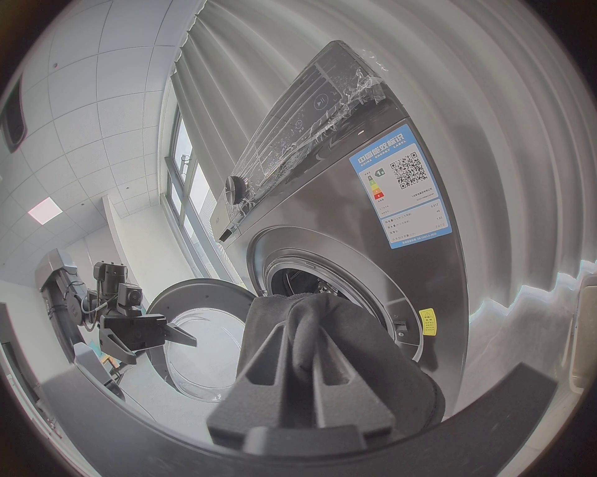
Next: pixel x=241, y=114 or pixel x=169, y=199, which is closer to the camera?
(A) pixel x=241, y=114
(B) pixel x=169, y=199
(A)
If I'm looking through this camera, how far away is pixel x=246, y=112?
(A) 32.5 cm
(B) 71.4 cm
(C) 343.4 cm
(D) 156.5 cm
(B)
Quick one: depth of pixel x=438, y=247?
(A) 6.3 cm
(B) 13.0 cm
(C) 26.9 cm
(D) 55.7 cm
(B)
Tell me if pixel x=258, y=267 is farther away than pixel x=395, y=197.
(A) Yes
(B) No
(A)
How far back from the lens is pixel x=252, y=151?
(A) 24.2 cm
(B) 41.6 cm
(A)
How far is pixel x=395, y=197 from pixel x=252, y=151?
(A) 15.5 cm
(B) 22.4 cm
(B)
